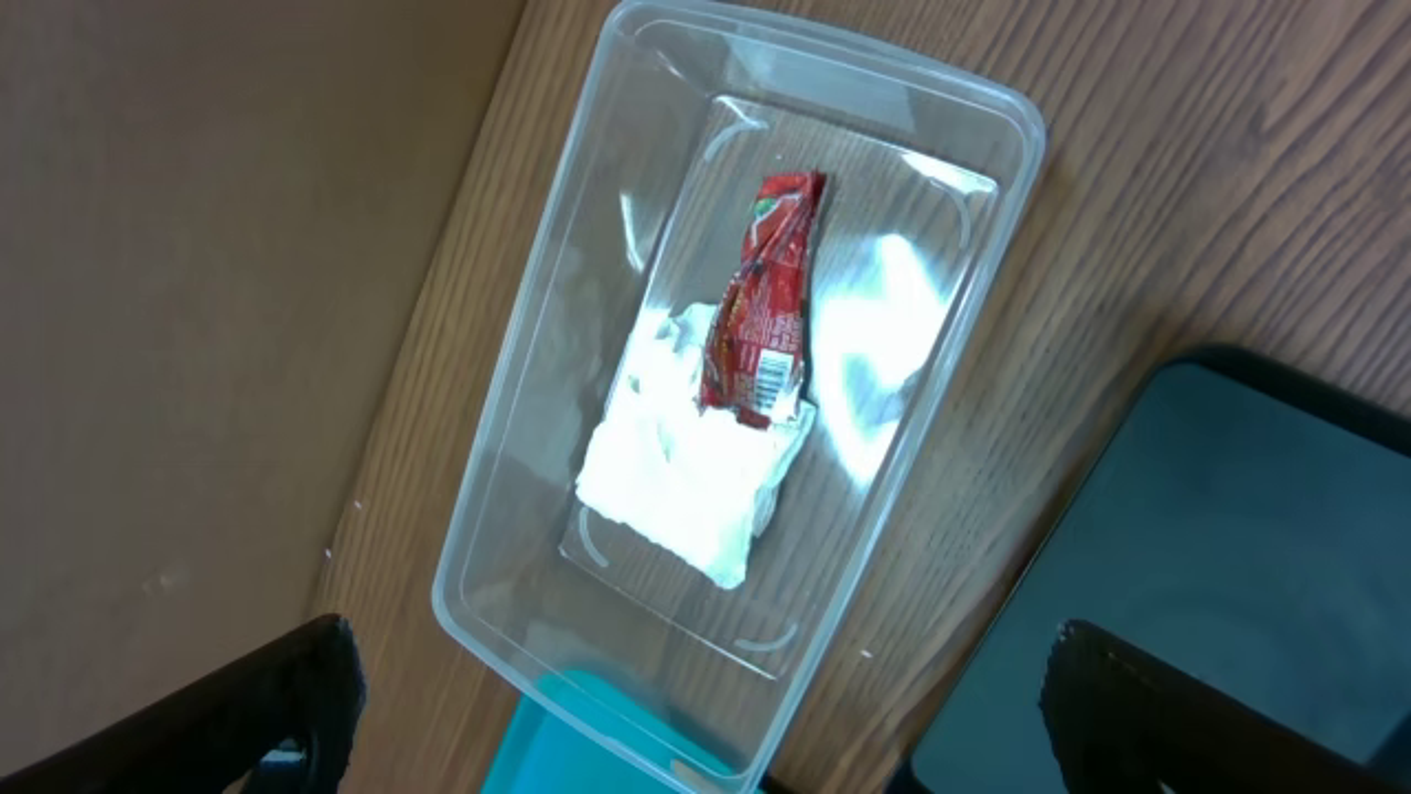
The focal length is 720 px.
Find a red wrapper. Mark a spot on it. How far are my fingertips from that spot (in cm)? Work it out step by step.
Where the fingertips would meet: pixel (697, 657), depth ≈ 9.5 cm
Red wrapper: pixel (752, 378), depth ≈ 35.5 cm
Forward = object depth − fingertip depth = 35.5 − 9.5 = 26.0 cm
Right of the fingertips ≈ 2.7 cm
Down from the fingertips ≈ -4.3 cm
Distance = √(forward² + right² + down²) = √(26.0² + 2.7² + (-4.3)²) = 26.5 cm
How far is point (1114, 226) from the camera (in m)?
0.323
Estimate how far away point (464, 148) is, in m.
0.450
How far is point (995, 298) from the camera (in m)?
0.344
